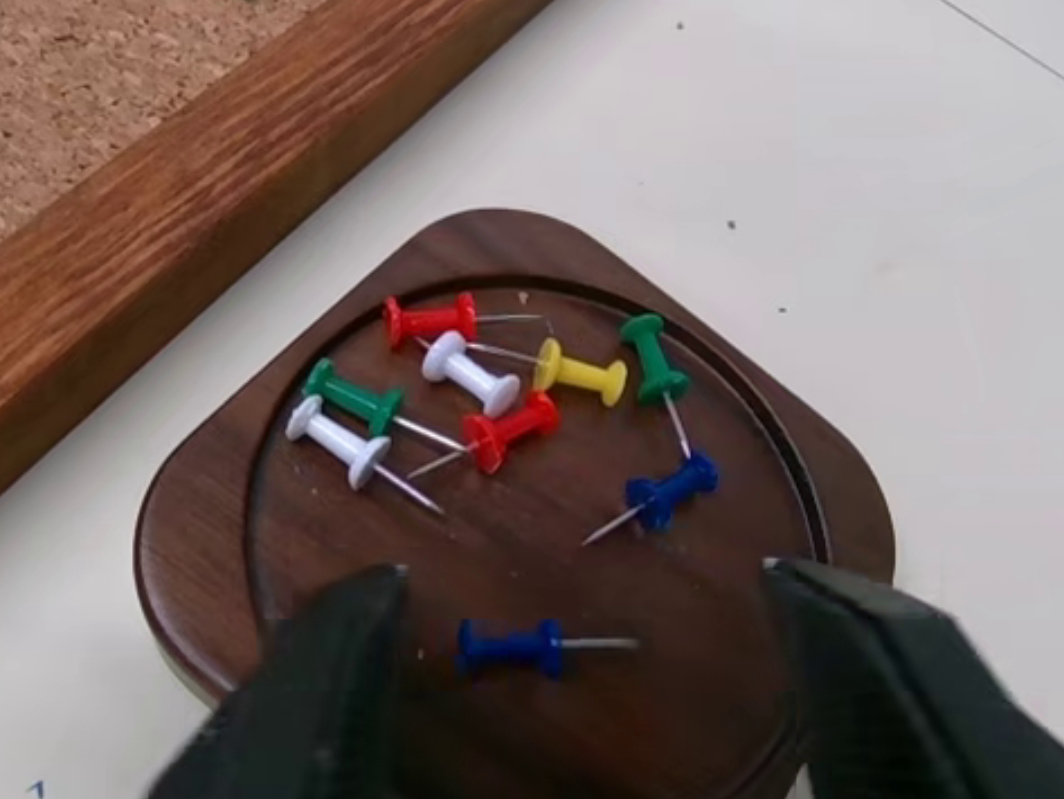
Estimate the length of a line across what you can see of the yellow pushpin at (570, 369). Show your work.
Physical size ≈ 1.4 cm
Endpoints: (539, 362), (624, 383)
Size in pixels = √((624 − 539)² + (383 − 362)²) = 88 px
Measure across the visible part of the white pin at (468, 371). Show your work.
Physical size ≈ 1.4 cm
Endpoints: (431, 349), (514, 399)
Size in pixels = √((514 − 431)² + (399 − 349)²) = 97 px
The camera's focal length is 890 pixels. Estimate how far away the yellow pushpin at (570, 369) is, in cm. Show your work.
Depth = focal length × physical size / size in pixels = 890 × 1.4 / 88 = 14.2 cm
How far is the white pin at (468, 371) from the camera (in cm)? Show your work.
Depth = focal length × physical size / size in pixels = 890 × 1.4 / 97 = 12.8 cm
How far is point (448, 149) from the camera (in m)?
0.160
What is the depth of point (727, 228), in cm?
17.1
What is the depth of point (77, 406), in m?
0.121
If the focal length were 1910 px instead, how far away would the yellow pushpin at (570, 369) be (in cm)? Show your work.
Depth = focal length × physical size / size in pixels = 1910 × 1.4 / 88 = 30.4 cm
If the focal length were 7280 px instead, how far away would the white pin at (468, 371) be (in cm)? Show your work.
Depth = focal length × physical size / size in pixels = 7280 × 1.4 / 97 = 105.1 cm
